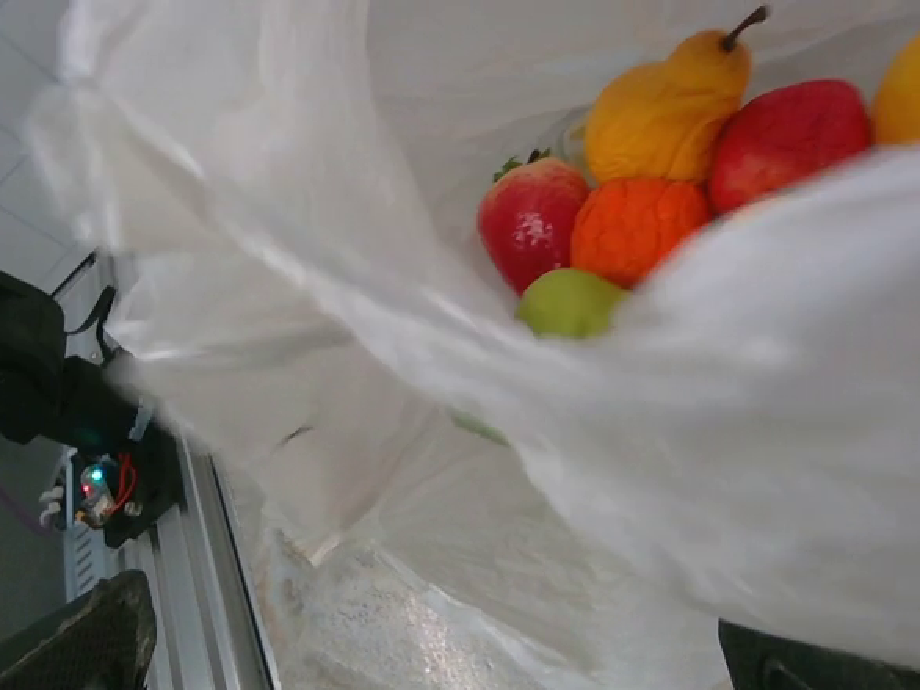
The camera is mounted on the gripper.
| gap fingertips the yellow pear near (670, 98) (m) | 0.216 |
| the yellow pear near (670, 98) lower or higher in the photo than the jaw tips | higher |
